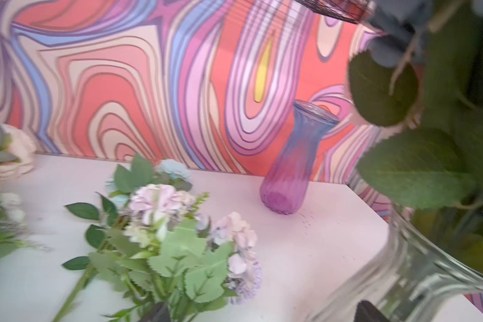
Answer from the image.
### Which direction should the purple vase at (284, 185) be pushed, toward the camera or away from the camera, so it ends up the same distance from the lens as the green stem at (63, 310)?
Toward the camera.

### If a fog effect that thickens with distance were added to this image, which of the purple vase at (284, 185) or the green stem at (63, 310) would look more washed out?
The purple vase.

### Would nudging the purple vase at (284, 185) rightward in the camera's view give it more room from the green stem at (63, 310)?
Yes.

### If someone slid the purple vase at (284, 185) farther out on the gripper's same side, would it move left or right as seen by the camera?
Right.

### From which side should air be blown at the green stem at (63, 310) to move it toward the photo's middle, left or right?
Left.

